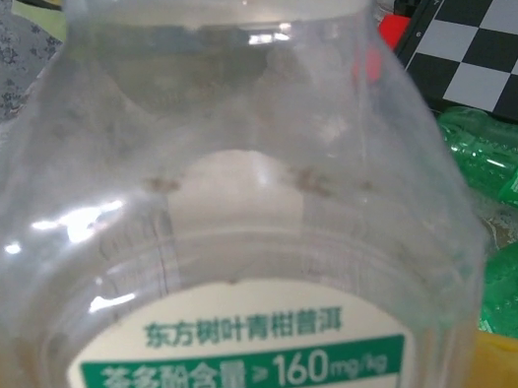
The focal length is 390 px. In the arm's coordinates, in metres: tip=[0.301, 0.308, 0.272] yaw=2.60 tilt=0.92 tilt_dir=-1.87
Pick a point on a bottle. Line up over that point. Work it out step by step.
Bottle: at (508, 161)
Where the gripper would land: (340, 372)
Error right in the picture ~ 0.140 m
Error up in the picture ~ 0.137 m
Picture right, in the arm's axes = (cos(yaw), sin(yaw)) = (cos(2.60), sin(2.60)) = (-0.857, 0.516)
Picture up, in the arm's axes = (-sin(yaw), cos(yaw)) = (-0.516, -0.857)
Move = error right * picture right + error up * picture up = 0.140 * (-0.857, 0.516) + 0.137 * (-0.516, -0.857) = (-0.191, -0.045) m
New position = tip + move = (0.301, 0.308) + (-0.191, -0.045) = (0.110, 0.263) m
Distance to move = sqrt((-0.191)**2 + (-0.045)**2) = 0.196 m
Lined up before moving (within 0.02 m)? 0.196 >= 0.02, so no
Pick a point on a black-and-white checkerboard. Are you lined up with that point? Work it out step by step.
Black-and-white checkerboard: at (482, 46)
Where the gripper would land: (340, 372)
Error right in the picture ~ 0.154 m
Error up in the picture ~ 0.257 m
Picture right, in the arm's axes = (cos(yaw), sin(yaw)) = (cos(2.60), sin(2.60)) = (-0.857, 0.516)
Picture up, in the arm's axes = (-sin(yaw), cos(yaw)) = (-0.516, -0.857)
Move = error right * picture right + error up * picture up = 0.154 * (-0.857, 0.516) + 0.257 * (-0.516, -0.857) = (-0.265, -0.141) m
New position = tip + move = (0.301, 0.308) + (-0.265, -0.141) = (0.036, 0.167) m
Distance to move = sqrt((-0.265)**2 + (-0.141)**2) = 0.300 m
Lined up (within 0.02 m)? 0.300 >= 0.02, so no
